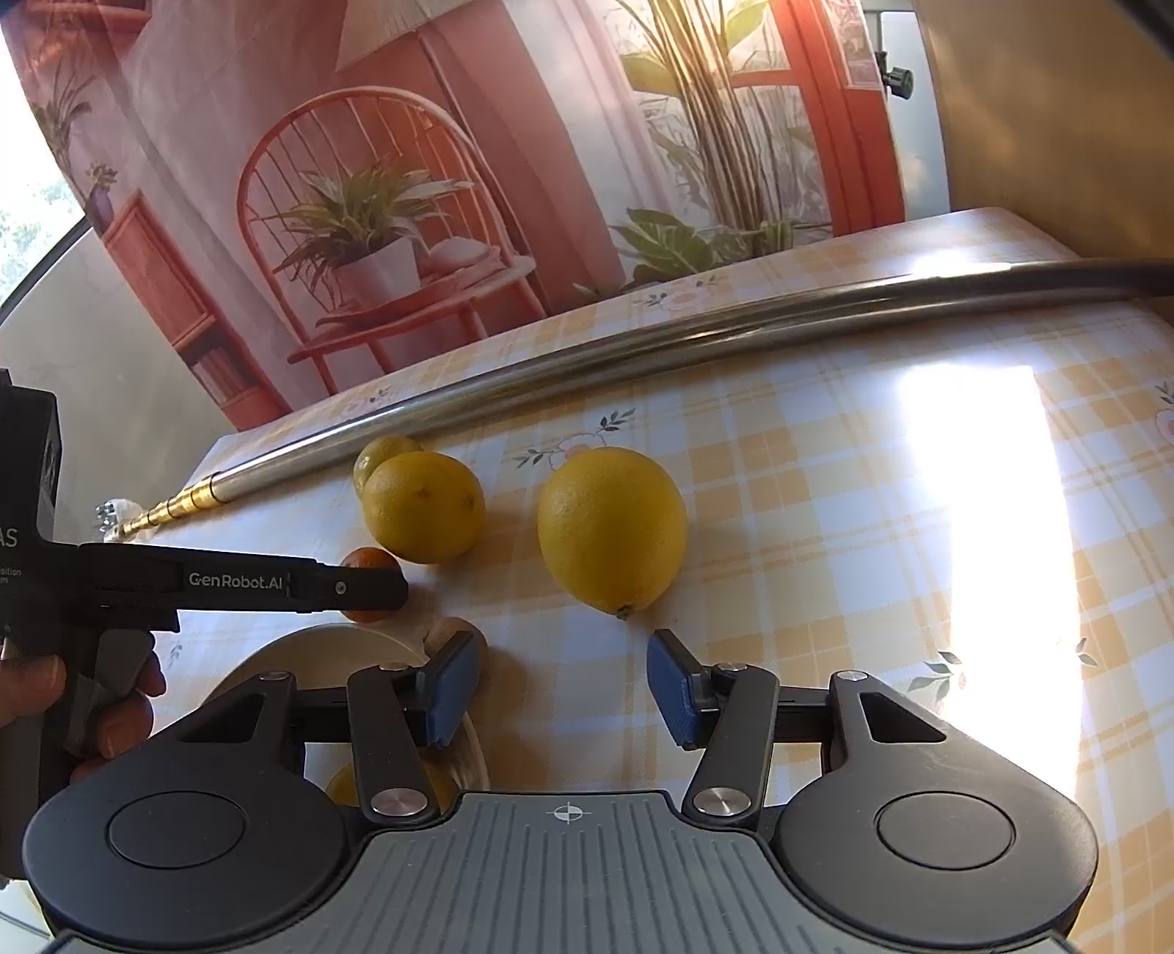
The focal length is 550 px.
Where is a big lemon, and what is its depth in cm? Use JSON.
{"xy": [613, 528], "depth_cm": 17.7}
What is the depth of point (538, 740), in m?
0.185
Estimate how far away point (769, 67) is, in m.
0.424
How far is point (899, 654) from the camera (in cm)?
15.0
